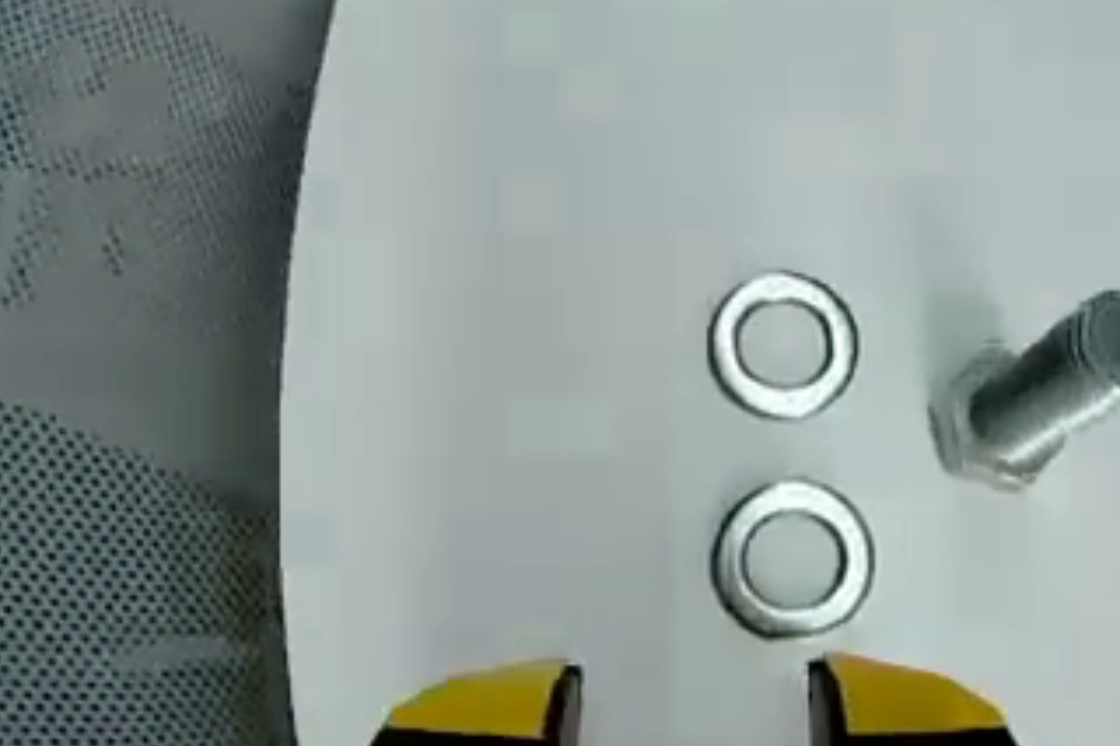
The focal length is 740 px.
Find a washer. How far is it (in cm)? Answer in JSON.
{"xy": [768, 397], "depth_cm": 17.3}
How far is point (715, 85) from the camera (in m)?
0.20
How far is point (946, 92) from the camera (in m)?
0.20
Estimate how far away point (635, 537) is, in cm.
16.6
